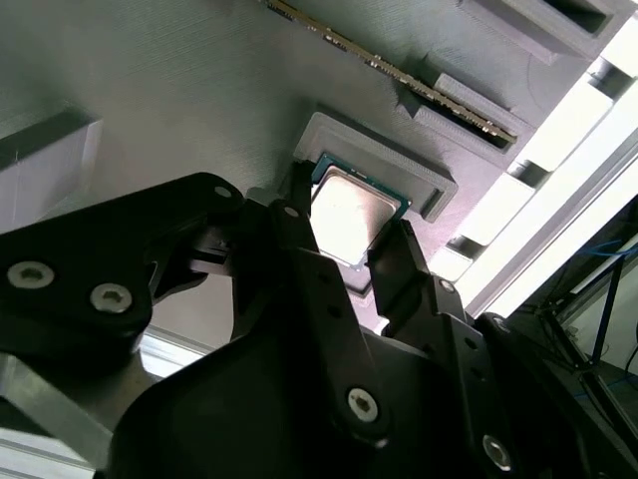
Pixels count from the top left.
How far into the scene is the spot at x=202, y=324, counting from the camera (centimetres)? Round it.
20 cm
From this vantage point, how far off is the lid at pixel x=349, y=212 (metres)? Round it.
0.14 m
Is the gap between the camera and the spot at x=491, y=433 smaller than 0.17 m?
Yep
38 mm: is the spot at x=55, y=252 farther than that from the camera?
Yep
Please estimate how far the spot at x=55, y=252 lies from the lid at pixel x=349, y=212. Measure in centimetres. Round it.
10 cm
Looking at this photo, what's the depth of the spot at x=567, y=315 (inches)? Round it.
45 in
